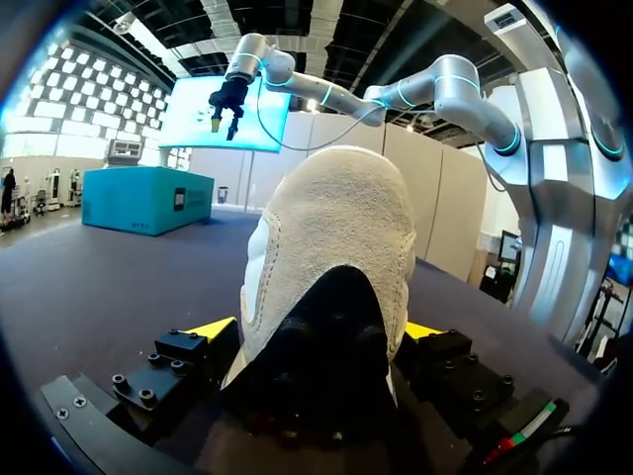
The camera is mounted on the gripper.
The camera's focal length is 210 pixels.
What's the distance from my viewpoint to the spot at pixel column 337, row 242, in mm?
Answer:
The camera is separated from the spot at pixel column 337, row 242 by 73 millimetres.
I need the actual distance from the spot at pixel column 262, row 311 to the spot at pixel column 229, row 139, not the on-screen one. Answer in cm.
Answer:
The estimated distance from the spot at pixel column 229, row 139 to the spot at pixel column 262, row 311 is 62.9 centimetres.
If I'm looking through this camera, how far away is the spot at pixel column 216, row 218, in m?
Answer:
The distance from the camera to the spot at pixel column 216, row 218 is 0.670 metres.
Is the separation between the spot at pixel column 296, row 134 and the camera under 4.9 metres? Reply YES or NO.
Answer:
YES.
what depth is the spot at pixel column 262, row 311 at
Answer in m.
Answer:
The spot at pixel column 262, row 311 appears at a camera distance of 0.073 metres.
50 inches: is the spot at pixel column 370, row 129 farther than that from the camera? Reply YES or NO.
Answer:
YES.
